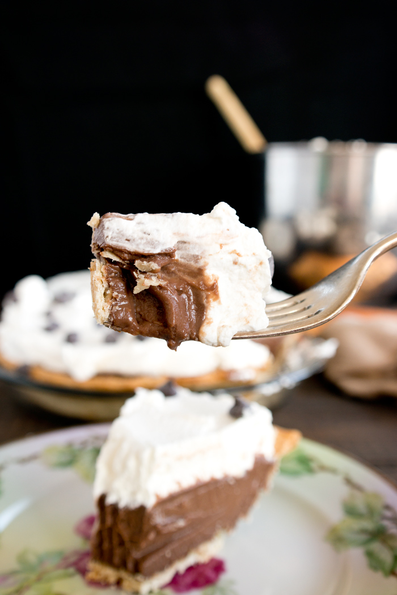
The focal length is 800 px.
how wide the pie slice located at (177,483) is? -> Probably around 5.7 centimetres.
what depth is the pie slice located at (177,483) at -> It's 28.7 centimetres away.
